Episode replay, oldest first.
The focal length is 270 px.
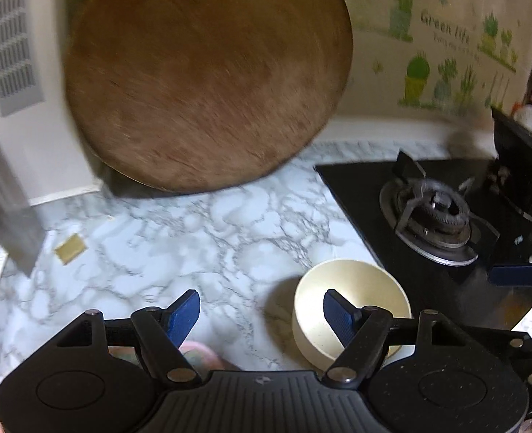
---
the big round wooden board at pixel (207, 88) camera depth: 12.3 in.
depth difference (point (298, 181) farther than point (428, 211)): 4.3 in.
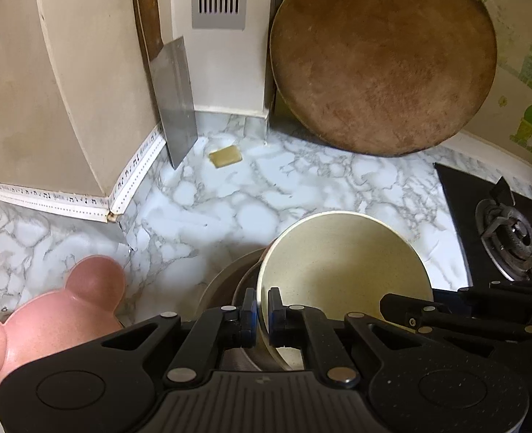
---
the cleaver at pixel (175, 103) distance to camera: 15.0 in.
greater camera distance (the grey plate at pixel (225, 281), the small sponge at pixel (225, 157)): The small sponge.
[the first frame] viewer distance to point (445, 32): 17.5 in.
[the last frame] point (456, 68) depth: 12.3 in.
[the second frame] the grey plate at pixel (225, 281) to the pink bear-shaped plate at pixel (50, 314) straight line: 8.1 in.
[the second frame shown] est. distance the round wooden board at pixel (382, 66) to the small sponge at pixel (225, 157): 11.5 in.
